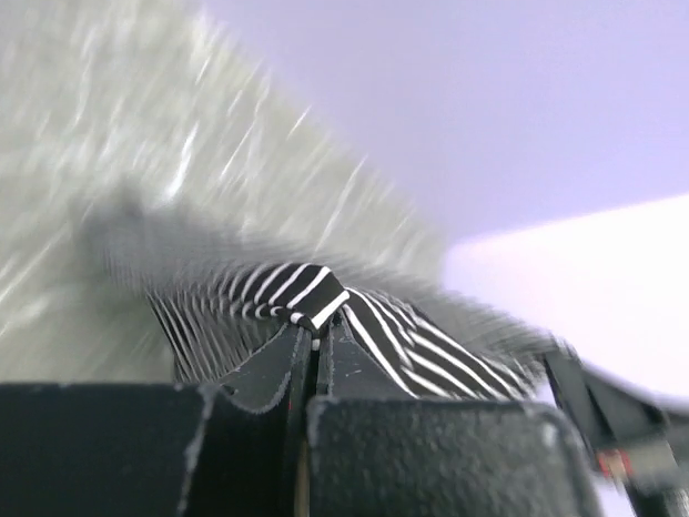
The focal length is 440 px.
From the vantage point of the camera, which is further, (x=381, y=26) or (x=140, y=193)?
(x=381, y=26)

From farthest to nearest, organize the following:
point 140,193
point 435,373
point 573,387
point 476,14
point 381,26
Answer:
1. point 381,26
2. point 476,14
3. point 140,193
4. point 573,387
5. point 435,373

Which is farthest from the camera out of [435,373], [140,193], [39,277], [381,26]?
[381,26]

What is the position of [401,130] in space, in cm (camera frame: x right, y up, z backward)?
(9.6, 21.7, -73.5)

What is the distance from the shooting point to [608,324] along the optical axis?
0.761m

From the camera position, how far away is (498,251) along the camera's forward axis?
0.968 m

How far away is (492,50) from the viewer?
57.2 centimetres

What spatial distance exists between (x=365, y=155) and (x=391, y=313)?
59.3 cm

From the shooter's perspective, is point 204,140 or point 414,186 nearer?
point 204,140

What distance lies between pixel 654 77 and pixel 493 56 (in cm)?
21.0

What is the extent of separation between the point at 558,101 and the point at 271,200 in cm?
44.1

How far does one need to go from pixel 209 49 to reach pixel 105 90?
0.576ft

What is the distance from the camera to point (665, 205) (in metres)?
0.787

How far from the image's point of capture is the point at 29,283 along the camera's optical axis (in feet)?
1.286

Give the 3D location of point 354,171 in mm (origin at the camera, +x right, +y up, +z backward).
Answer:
(19, 162, -810)

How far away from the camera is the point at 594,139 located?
681mm

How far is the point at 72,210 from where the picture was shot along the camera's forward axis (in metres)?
0.431

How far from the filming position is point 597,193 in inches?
31.29

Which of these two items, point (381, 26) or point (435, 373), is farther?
point (381, 26)

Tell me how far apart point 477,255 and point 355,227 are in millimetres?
360

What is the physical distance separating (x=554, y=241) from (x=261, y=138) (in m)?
0.627

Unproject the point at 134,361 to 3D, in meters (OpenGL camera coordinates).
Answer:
(-0.221, -0.108, -0.452)

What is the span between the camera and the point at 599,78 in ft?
1.912
